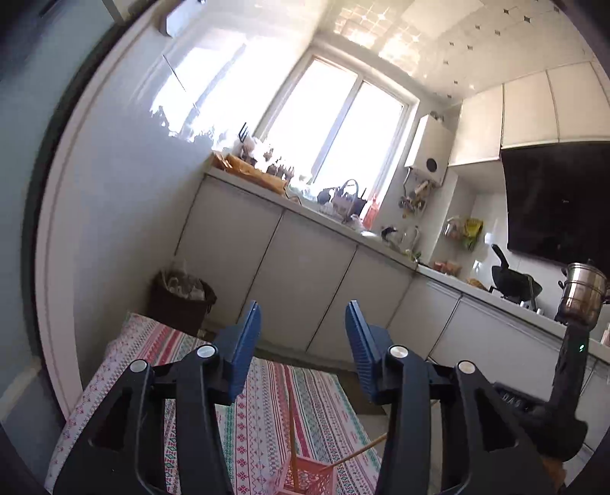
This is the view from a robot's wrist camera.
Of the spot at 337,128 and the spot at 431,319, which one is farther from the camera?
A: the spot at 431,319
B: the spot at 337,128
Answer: B
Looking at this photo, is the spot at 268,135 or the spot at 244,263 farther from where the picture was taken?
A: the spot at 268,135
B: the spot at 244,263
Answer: A
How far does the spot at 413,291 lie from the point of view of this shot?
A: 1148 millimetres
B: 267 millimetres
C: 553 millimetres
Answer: A
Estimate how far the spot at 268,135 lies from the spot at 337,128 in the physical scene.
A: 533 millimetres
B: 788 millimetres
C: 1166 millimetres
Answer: A
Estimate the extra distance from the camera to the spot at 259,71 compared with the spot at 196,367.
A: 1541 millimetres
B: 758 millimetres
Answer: B
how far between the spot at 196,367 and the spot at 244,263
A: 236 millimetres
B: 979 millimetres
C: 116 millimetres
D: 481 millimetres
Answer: B
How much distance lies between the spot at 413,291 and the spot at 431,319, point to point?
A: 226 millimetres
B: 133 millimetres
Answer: A
